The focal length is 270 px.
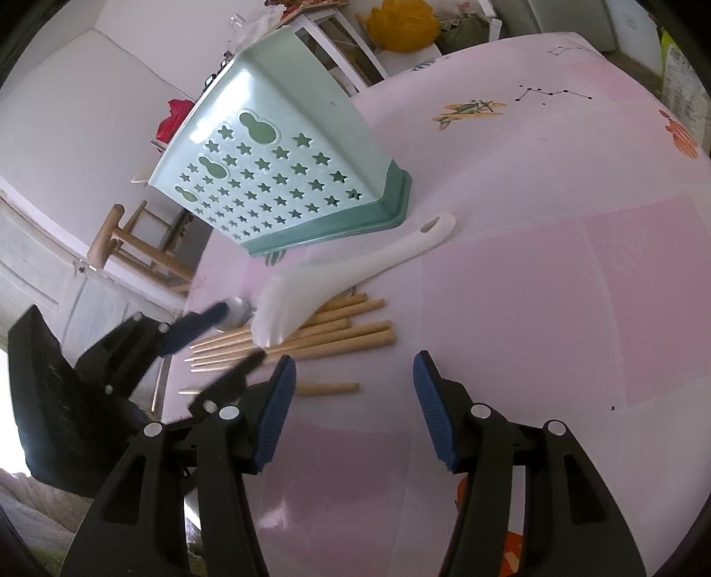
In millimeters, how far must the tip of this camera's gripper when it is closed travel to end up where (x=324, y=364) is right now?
39

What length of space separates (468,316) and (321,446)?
10.6cm

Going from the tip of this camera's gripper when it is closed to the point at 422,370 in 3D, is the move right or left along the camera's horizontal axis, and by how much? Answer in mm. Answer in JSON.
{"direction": "right", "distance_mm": 27}

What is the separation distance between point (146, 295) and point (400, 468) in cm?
226.9

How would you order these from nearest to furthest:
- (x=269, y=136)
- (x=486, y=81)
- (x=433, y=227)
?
(x=269, y=136)
(x=433, y=227)
(x=486, y=81)

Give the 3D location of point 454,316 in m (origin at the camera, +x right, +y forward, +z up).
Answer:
(0.051, 0.129, -0.011)

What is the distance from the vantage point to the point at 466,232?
0.145m

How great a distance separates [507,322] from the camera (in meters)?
0.111

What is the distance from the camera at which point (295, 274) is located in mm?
190

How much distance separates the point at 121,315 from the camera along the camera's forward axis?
1486 mm

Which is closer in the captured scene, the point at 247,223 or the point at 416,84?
the point at 247,223

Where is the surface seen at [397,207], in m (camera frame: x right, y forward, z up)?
(0.031, 0.178, 0.059)

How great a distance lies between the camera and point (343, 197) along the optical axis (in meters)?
0.170

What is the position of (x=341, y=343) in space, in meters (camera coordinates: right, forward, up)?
(-0.007, 0.158, -0.029)

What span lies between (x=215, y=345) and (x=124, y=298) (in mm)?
2036

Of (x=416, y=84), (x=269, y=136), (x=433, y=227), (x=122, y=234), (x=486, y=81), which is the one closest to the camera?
(x=269, y=136)

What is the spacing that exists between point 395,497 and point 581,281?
134 millimetres

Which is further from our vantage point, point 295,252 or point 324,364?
point 295,252

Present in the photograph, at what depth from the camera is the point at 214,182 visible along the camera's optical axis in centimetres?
17.8

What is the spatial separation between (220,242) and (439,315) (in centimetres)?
36.1

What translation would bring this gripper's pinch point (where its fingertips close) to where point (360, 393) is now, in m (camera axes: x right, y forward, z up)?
(0.003, 0.011, -0.017)

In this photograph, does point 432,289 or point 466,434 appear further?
point 432,289

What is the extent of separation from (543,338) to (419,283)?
0.074 meters

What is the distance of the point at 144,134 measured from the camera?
4.712 feet

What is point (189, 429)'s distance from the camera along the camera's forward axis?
0.071m

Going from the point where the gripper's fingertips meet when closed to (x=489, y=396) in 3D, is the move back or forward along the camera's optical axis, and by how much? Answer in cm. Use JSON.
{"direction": "back", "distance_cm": 2.7}

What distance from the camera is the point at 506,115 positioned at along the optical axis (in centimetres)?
16.4
